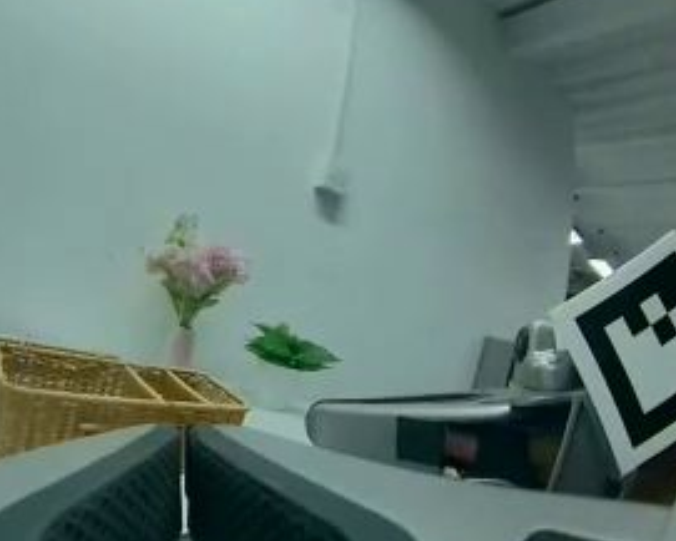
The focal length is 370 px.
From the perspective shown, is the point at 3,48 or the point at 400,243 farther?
the point at 400,243

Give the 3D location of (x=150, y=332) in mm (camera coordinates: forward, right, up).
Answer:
(812, -431, -157)

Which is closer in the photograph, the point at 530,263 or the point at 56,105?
the point at 56,105

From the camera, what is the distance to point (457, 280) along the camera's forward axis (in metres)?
1.643

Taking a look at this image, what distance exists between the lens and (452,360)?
5.506ft

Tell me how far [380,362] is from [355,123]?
80.5 cm

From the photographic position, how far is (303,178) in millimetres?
1081

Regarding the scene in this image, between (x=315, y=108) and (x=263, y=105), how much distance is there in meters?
0.185

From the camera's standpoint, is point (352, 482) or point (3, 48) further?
point (3, 48)

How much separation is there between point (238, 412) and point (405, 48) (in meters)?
1.432

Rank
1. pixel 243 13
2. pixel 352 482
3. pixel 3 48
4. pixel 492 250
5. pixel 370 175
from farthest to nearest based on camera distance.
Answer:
pixel 492 250 > pixel 370 175 > pixel 243 13 > pixel 3 48 > pixel 352 482

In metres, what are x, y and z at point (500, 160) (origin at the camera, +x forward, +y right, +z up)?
(1.864, 0.799, 0.506)

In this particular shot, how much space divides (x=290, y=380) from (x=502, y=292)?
1.418m

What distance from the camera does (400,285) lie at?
1393 millimetres

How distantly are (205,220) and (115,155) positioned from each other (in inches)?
10.79

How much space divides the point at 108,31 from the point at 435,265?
4.413 ft

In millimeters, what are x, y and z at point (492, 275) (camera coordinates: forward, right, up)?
(1846, 720, -27)

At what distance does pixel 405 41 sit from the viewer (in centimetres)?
138.6

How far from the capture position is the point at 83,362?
406mm

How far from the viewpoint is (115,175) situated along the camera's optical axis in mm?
726

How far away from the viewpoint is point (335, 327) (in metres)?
1.203

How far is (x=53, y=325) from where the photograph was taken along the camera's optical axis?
0.654 meters

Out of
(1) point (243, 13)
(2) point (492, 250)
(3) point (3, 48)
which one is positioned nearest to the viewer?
(3) point (3, 48)
